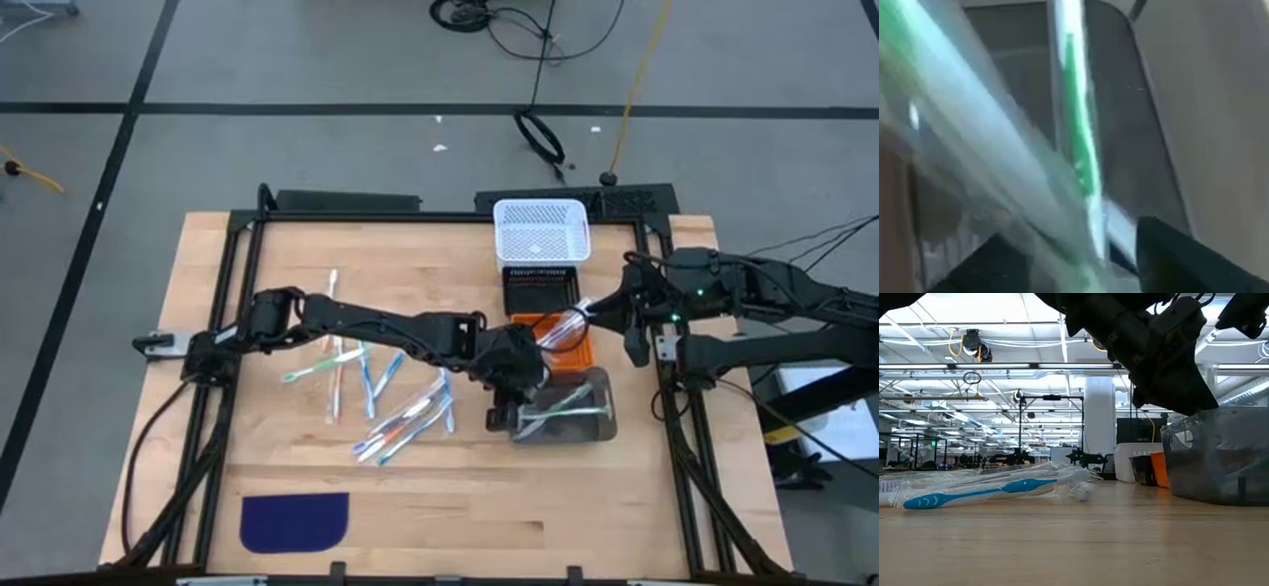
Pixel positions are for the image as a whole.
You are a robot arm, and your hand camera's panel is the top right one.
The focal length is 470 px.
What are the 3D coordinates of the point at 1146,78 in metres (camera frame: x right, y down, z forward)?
(0.035, -0.034, 0.238)

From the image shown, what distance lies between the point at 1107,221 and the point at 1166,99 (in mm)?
77

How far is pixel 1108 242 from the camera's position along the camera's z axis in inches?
7.03

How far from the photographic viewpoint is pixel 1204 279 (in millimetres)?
75

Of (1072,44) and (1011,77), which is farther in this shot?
(1011,77)

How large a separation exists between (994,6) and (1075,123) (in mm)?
92

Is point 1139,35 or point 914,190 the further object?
point 1139,35

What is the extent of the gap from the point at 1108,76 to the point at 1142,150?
41 mm

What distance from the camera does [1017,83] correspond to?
0.220 metres

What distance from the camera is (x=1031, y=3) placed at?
234 mm

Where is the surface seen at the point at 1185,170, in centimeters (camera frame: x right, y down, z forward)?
(5.0, 1.1, 21.8)

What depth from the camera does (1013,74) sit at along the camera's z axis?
22.1 centimetres

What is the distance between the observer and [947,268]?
187mm

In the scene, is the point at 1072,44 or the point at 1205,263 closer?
the point at 1205,263

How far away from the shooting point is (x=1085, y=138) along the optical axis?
0.173 meters

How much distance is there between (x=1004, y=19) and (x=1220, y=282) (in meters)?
0.185

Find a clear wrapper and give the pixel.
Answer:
(934,103)

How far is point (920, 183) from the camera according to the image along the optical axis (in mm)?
196
